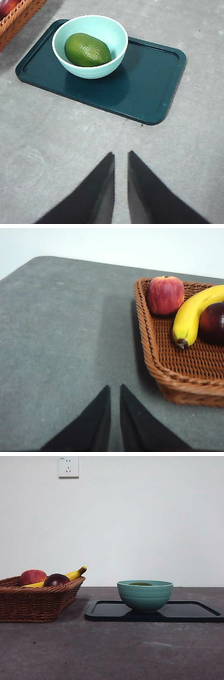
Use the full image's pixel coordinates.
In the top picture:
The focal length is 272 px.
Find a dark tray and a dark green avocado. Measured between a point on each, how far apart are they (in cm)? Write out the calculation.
Dark tray: pixel (151, 93), depth ≈ 44.0 cm
Dark green avocado: pixel (86, 51), depth ≈ 43.7 cm
Difference across the image ≈ 12.5 cm
Depth difference = 44.0 - 43.7 = 0.3 cm
Total distance = √(difference across the image² + depth difference²) = √(12.5² + 0.3²) = 12.5 cm
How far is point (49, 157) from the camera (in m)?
0.385
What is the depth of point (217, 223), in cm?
33.2
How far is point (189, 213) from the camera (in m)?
0.074
